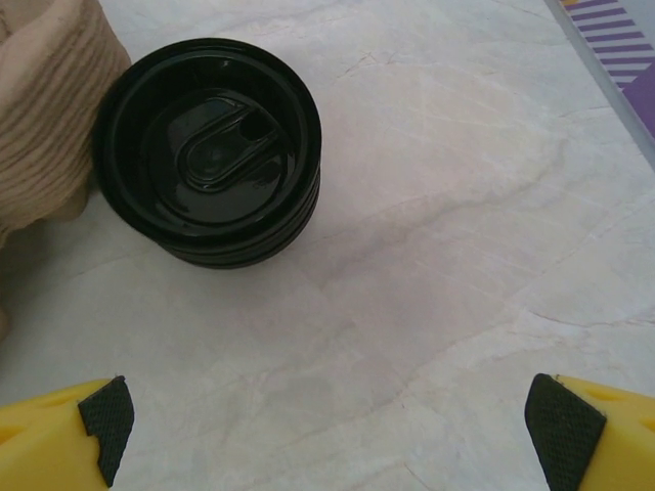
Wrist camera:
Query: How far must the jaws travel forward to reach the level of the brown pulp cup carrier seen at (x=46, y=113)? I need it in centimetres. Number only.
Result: 7.4
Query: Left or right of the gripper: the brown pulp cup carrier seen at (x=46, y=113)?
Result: left
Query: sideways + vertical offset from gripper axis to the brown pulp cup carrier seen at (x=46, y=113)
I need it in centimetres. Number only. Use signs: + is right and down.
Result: (-9.6, -5.3)
